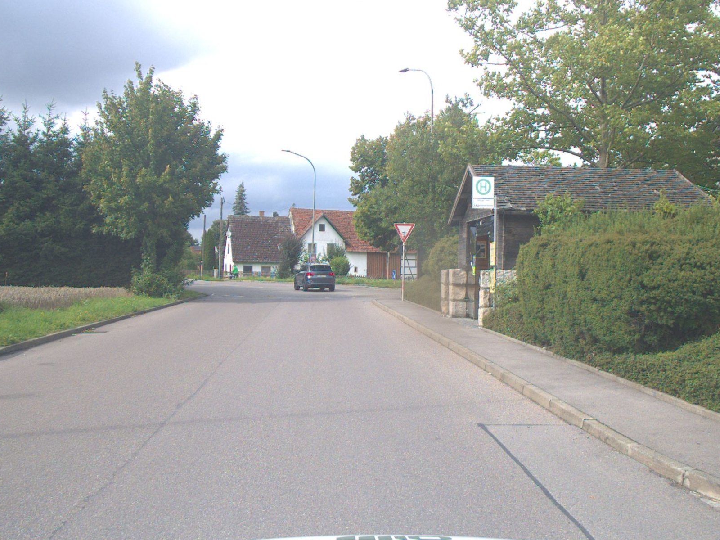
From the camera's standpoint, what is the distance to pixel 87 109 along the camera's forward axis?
35.0 m

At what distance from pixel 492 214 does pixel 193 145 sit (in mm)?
18566

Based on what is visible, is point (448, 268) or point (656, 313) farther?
point (448, 268)

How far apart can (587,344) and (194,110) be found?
27.1 m

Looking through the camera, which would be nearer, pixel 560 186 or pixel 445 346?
pixel 445 346

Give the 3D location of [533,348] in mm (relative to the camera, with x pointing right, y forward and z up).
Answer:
(2967, 12418, -1268)

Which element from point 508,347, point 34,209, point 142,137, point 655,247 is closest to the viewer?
point 655,247

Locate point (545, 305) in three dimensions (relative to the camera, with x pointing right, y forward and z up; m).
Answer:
(3.00, 11.80, -0.54)

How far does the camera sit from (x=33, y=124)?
115 ft

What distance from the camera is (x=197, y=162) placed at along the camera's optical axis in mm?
31533

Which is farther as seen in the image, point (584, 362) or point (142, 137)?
point (142, 137)

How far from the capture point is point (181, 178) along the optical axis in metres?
30.7

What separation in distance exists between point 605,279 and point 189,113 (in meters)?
27.3

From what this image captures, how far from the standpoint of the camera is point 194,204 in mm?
30803

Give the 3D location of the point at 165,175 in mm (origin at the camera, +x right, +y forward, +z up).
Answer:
(-8005, 29812, 3700)

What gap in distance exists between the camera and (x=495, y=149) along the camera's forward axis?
81.3 ft

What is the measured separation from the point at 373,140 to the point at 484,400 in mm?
40518

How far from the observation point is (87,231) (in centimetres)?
3427

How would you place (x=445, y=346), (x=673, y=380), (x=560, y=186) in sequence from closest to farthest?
(x=673, y=380) → (x=445, y=346) → (x=560, y=186)

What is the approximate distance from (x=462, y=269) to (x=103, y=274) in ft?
68.4

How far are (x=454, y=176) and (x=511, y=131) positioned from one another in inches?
156

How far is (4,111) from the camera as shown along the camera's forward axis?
34.2m

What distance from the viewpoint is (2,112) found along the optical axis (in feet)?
112
